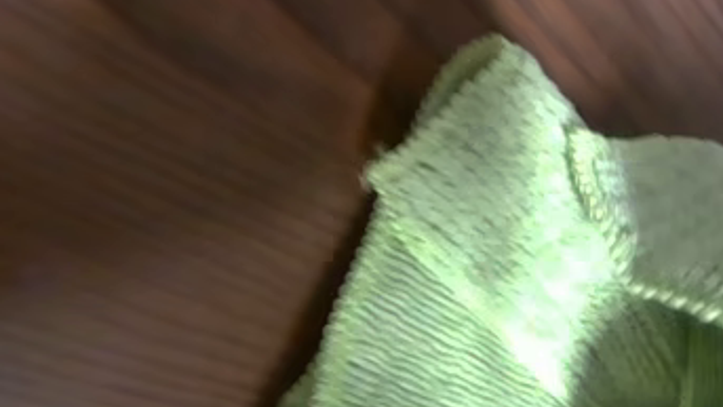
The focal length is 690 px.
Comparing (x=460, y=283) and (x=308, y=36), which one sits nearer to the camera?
(x=308, y=36)

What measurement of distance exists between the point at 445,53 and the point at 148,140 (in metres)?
0.069

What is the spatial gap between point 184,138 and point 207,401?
0.053m

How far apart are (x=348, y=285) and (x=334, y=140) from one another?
0.104 feet

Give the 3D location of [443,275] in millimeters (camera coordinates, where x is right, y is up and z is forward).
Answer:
(19, -16, 156)

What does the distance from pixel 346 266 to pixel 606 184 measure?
0.061 metres

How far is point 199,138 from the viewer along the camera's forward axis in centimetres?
12.5

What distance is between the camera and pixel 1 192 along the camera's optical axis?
0.108m

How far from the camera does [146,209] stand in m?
0.122

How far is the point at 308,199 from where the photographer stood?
14.1 cm

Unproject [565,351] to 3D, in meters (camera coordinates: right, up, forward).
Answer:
(0.052, -0.038, 0.175)

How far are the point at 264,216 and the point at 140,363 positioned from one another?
0.037 m

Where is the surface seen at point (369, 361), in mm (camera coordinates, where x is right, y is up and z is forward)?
(2, -35, 150)

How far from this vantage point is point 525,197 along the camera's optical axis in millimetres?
156

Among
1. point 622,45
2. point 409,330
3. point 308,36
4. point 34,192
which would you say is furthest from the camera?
point 622,45

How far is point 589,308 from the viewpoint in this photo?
0.560 ft

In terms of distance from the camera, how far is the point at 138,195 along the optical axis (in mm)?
121

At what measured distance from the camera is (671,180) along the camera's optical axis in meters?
0.154

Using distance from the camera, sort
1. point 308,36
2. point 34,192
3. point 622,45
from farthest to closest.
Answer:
point 622,45 → point 308,36 → point 34,192

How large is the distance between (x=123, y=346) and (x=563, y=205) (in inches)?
3.94

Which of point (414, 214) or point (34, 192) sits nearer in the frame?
point (34, 192)

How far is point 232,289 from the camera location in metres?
0.135
